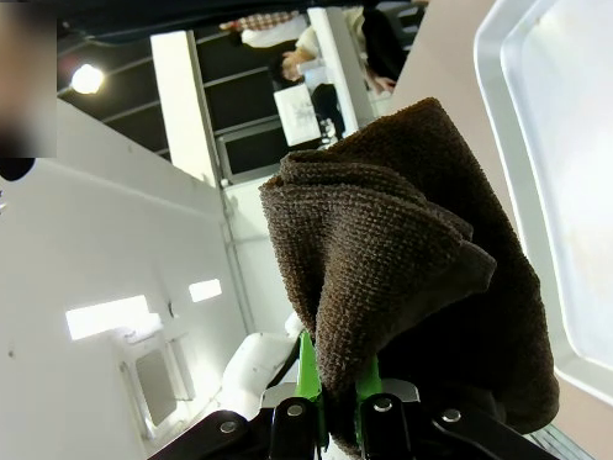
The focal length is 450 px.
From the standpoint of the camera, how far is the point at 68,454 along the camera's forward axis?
190.3cm

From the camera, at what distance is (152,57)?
565.9cm

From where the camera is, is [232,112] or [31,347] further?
[232,112]

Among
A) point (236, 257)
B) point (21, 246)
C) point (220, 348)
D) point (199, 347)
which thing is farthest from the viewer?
point (236, 257)

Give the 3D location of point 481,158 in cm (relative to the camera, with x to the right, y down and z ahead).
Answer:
(23.4, -9.6, 56.7)

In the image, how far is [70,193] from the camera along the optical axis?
2.647 meters

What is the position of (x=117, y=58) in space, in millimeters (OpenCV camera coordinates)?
(-2648, -2374, 5598)

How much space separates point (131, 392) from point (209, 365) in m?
1.508

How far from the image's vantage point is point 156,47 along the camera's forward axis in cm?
567.4

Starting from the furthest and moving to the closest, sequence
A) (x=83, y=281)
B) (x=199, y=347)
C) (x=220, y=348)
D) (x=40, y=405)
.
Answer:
(x=220, y=348), (x=199, y=347), (x=83, y=281), (x=40, y=405)

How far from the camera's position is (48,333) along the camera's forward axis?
2.095 m

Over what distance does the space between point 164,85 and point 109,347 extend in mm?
4110

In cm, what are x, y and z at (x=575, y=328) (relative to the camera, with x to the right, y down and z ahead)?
(26.8, 10.0, 38.7)

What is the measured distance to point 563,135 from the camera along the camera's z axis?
0.344m

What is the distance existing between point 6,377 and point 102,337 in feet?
3.073

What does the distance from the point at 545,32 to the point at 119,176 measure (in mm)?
3532

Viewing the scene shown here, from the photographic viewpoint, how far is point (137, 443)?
2568 millimetres

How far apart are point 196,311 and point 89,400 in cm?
205.1

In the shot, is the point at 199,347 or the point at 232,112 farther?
the point at 232,112

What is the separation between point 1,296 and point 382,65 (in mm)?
2464

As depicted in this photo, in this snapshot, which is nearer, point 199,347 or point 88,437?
point 88,437

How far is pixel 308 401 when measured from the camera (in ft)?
0.345

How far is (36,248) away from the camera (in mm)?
2179
